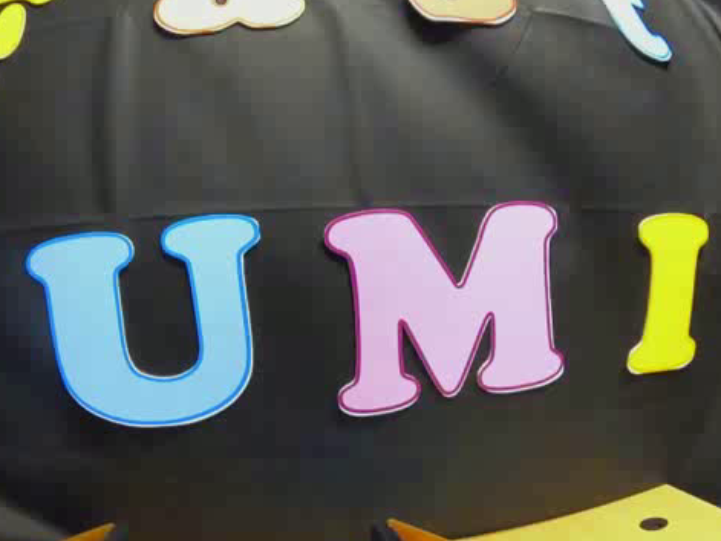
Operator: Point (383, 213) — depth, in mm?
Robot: 683 mm, roughly.
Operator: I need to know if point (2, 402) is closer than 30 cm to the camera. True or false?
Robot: False
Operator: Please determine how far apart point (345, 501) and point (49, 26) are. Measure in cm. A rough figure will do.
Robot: Around 104 cm, point to point.
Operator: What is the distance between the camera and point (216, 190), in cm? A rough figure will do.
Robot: 65 cm from the camera.
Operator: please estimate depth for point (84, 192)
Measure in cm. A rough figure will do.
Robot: 61 cm from the camera.
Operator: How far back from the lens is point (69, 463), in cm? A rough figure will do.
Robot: About 60 cm.
